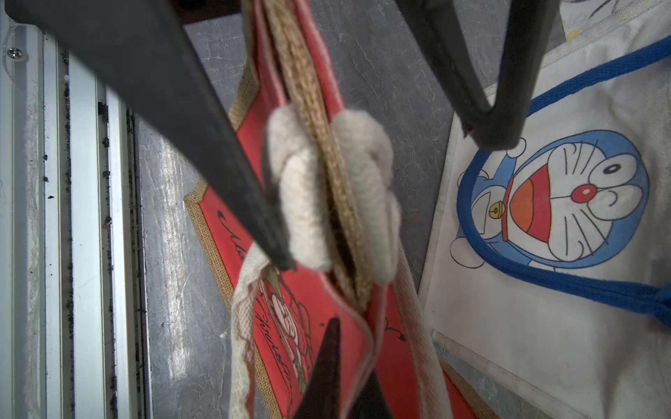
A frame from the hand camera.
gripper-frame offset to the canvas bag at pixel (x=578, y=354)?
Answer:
right 16.6cm, down 7.5cm, forward 4.3cm
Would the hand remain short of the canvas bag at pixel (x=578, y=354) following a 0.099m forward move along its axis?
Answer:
no
